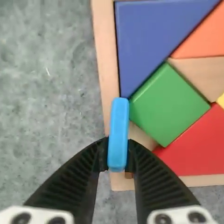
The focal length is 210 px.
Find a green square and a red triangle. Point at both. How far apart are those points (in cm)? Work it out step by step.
Green square: pixel (167, 104), depth ≈ 11.9 cm
Red triangle: pixel (210, 151), depth ≈ 13.2 cm
Difference across the image ≈ 4.1 cm
Depth difference = 13.2 − 11.9 = 1.3 cm
Total distance = √(difference across the image² + depth difference²) = √(4.1² + 1.3²) = 4.3 cm
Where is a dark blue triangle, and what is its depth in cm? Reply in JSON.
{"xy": [156, 32], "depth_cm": 10.5}
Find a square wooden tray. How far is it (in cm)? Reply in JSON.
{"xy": [101, 60], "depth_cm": 10.9}
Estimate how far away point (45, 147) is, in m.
0.14
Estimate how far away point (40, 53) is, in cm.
11.4
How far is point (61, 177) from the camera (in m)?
0.09
